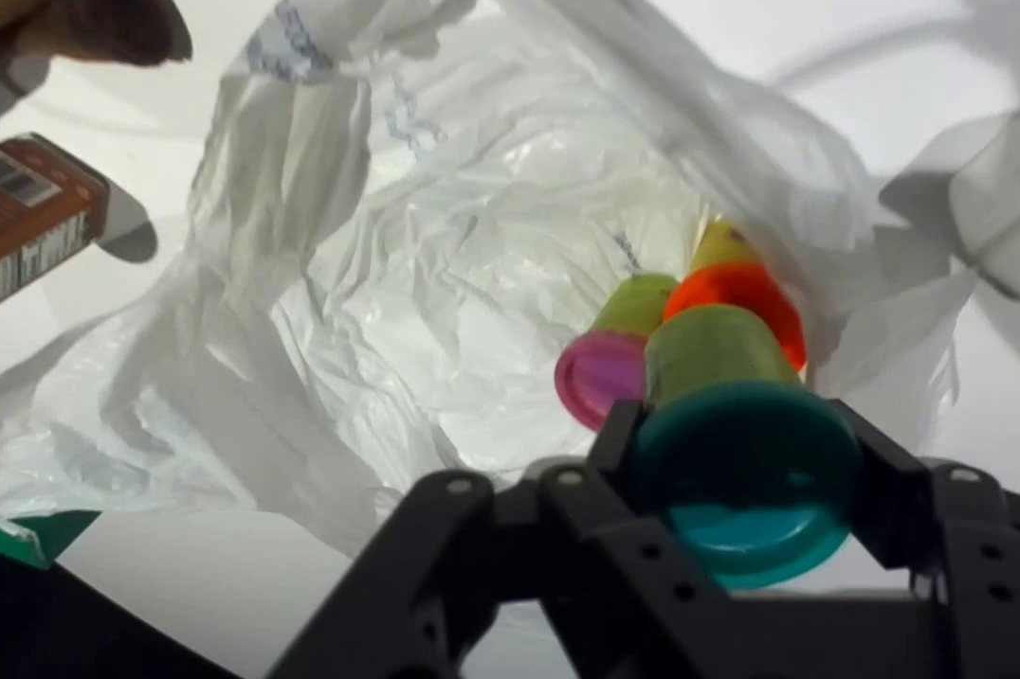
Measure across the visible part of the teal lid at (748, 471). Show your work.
Real span ≈ 4.4 cm
Endpoints: (714, 385), (791, 577)
Apparent span = √((791 − 714)² + (577 − 385)²) = 207 px
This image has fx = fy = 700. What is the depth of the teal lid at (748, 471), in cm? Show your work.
Distance from the camera = focal length × real span ÷ apparent span = 700 × 4.4 ÷ 207 = 14.9 cm
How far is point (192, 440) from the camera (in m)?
0.29
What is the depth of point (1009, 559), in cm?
9.4
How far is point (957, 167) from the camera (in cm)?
24.0
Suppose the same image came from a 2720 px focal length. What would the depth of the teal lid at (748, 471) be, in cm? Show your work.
Distance from the camera = focal length × real span ÷ apparent span = 2720 × 4.4 ÷ 207 = 57.8 cm
